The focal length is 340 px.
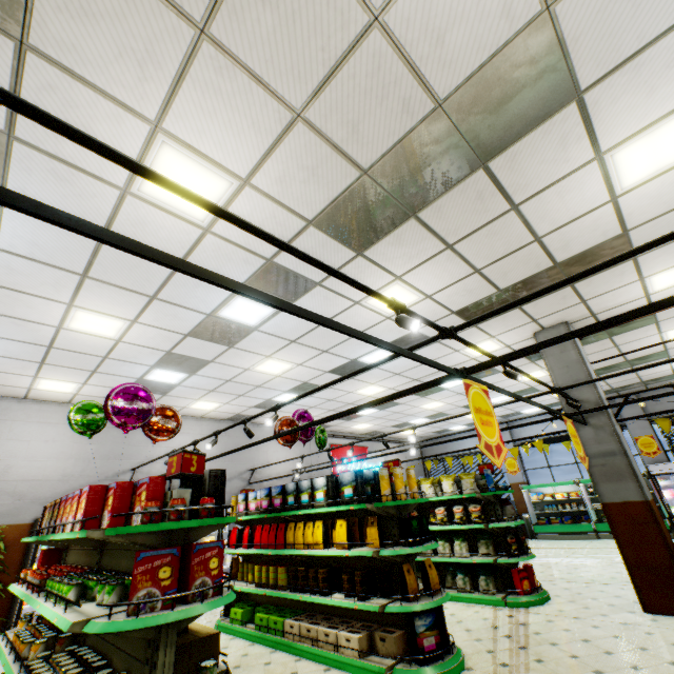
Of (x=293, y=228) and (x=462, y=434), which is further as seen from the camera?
(x=462, y=434)

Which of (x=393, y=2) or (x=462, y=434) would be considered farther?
(x=462, y=434)

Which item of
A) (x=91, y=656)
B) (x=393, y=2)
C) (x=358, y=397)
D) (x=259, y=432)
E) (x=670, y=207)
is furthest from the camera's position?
(x=259, y=432)

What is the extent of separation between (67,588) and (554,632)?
629cm

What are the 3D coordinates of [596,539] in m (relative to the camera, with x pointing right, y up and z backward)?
(9.71, -7.59, -12.61)

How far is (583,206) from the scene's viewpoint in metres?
4.26

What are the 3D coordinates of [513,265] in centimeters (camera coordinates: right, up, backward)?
(274, 110, -524)

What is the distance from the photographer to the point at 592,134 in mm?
3381

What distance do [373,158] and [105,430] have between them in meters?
9.95

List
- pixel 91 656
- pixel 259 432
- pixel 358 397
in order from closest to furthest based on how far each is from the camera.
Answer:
pixel 91 656
pixel 358 397
pixel 259 432

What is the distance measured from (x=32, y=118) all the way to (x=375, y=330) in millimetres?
5841

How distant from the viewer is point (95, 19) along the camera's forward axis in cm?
230

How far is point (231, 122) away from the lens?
2973 mm

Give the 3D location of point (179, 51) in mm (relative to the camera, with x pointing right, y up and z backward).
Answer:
(-1163, 2113, -2490)

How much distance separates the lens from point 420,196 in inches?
153

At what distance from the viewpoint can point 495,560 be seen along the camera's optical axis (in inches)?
262

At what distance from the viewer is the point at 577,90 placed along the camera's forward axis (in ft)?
9.81

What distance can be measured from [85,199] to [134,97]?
136cm

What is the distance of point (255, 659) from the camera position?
504cm

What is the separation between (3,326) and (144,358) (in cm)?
216

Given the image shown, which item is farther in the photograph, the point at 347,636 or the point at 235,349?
the point at 235,349

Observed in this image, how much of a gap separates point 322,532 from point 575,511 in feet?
44.8

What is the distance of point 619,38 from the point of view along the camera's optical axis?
8.75 ft
